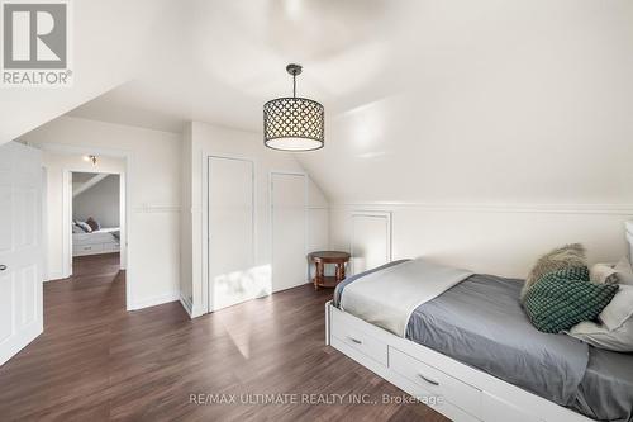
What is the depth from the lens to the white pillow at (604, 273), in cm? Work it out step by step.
Opposite edges: (589, 273), (617, 273)
Actual size across the view ≈ 16.8 cm
Apparent size = 617 - 589 = 28 px
Focal length ≈ 250 px
Depth = focal length * actual size / apparent size = 250 * 16.8 / 28 = 150.0 cm
